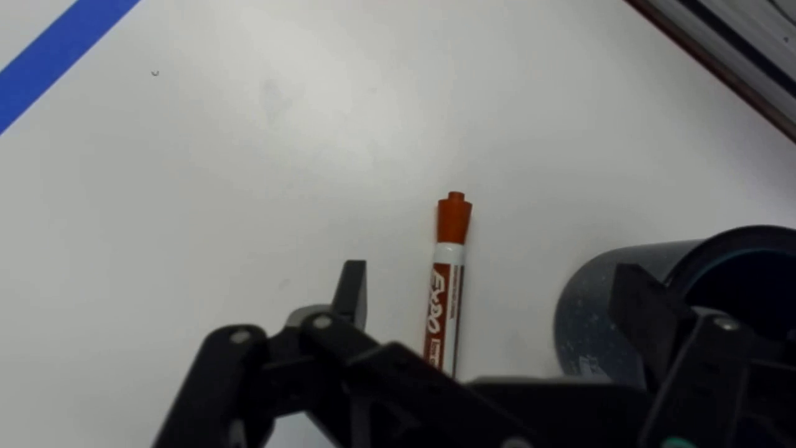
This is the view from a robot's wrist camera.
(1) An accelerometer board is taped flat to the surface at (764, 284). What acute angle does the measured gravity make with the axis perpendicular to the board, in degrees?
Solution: 76
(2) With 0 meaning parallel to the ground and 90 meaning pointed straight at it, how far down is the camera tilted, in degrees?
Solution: 82
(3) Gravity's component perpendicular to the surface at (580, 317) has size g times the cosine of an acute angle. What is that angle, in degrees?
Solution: 88
